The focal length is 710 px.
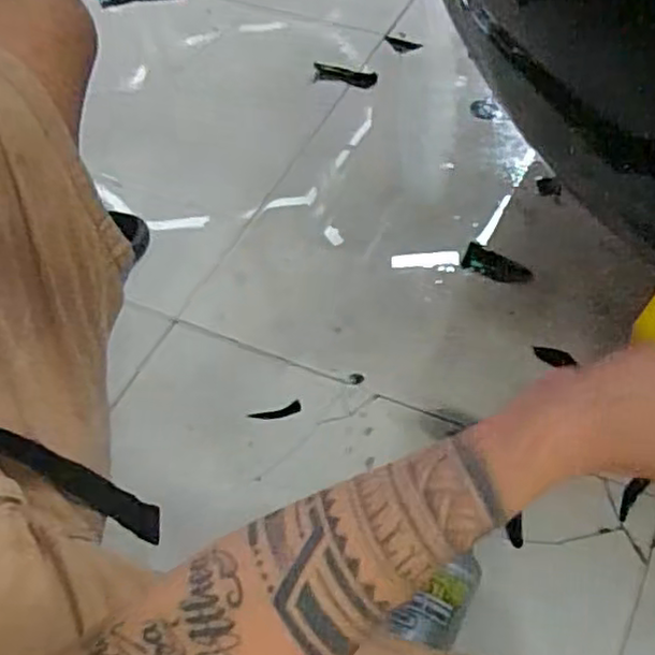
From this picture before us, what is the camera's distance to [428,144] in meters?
1.03

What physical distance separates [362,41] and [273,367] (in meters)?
0.61

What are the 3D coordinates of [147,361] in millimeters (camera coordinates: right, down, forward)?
(-205, 43, 867)

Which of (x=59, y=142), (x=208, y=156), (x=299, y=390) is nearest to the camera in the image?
(x=59, y=142)

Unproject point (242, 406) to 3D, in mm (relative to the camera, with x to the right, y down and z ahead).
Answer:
(-92, 92, 814)

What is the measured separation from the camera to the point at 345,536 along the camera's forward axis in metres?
0.28

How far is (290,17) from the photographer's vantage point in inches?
47.00

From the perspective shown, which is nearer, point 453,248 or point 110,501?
point 110,501

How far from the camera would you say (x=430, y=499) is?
277 millimetres

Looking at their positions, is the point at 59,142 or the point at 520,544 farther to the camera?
the point at 520,544

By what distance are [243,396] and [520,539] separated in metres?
0.35

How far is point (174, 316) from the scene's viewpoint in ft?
2.93

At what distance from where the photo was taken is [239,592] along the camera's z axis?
27.9 centimetres

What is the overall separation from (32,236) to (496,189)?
618 mm

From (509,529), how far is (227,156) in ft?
2.14

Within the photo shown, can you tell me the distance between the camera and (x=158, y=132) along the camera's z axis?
1.06m

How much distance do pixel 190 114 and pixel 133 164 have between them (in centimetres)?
11.0

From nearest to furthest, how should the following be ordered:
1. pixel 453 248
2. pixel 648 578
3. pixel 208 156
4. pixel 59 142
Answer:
pixel 59 142, pixel 648 578, pixel 453 248, pixel 208 156

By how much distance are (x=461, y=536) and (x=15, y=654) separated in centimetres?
21.6

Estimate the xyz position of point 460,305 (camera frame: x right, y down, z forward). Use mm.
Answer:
(165, -25, 861)

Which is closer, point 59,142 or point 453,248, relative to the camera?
point 59,142

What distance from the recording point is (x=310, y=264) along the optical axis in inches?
35.56

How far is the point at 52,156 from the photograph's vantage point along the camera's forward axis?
0.51m
